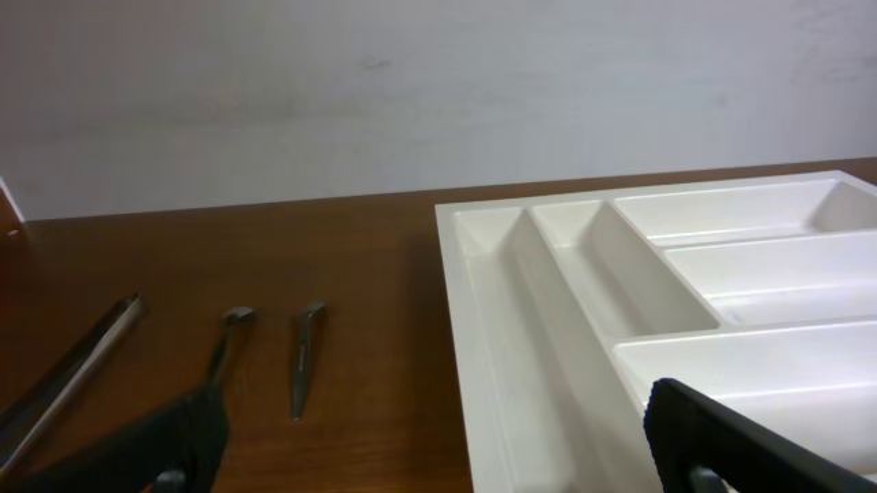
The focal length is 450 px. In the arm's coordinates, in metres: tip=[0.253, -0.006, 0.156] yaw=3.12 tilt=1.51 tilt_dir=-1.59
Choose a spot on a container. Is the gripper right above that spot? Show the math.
Container: at (473, 329)
Going straight down, the gripper lands: below the picture
Gap right in the picture ≈ 0.016 m
Gap up in the picture ≈ 0.154 m
Picture right, in the arm's axes = (cos(yaw), sin(yaw)) = (cos(3.12), sin(3.12)) = (-1.000, 0.022)
Picture up, in the arm's axes = (-sin(yaw), cos(yaw)) = (-0.022, -1.000)
Move = gap right × picture right + gap up × picture up = 0.016 × (-1.000, 0.022) + 0.154 × (-0.022, -1.000) = (-0.019, -0.154) m
New position = tip + move = (0.253, -0.006) + (-0.019, -0.154) = (0.234, -0.160) m
Length of the move = √((-0.019)² + (-0.154)²) = 0.155 m
Lined up (within 0.02 m)? 0.155 ≥ 0.02, so no
